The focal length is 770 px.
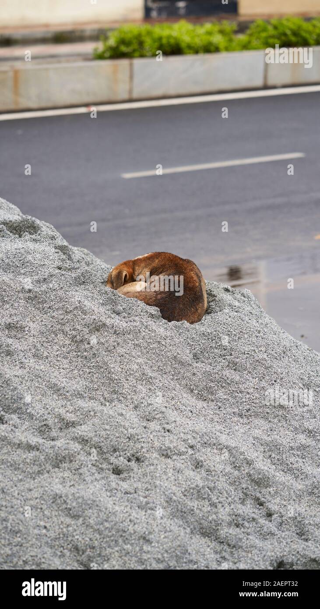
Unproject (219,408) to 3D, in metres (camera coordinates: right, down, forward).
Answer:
(0.33, 0.59, 4.37)

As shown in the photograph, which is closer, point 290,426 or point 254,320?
point 290,426

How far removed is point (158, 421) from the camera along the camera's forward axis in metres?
4.09

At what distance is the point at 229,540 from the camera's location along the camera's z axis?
3.49 meters

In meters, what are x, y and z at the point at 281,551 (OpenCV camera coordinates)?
(0.55, 1.11, 3.49)

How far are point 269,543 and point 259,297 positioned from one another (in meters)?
3.38

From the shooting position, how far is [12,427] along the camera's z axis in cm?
386

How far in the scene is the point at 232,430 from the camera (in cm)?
420

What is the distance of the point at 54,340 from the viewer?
4.56 m

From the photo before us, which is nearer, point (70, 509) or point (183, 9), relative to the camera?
point (70, 509)

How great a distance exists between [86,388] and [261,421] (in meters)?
0.99

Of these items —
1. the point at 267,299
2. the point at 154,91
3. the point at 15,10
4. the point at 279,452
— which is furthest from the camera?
the point at 15,10

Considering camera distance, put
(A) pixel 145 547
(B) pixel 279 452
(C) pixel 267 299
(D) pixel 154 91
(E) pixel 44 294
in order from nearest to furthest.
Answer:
1. (A) pixel 145 547
2. (B) pixel 279 452
3. (E) pixel 44 294
4. (C) pixel 267 299
5. (D) pixel 154 91

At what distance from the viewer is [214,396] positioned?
14.6ft

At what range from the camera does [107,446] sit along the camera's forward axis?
3.85m

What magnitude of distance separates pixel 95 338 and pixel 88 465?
104cm

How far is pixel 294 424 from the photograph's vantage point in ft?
14.3

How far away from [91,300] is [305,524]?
2.03m

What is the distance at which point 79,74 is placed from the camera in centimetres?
1428

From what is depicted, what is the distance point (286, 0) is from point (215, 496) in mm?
26827

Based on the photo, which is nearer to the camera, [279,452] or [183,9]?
[279,452]

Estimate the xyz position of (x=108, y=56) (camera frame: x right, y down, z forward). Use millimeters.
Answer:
(-1031, -4984, 15539)

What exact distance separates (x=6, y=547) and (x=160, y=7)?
2525cm
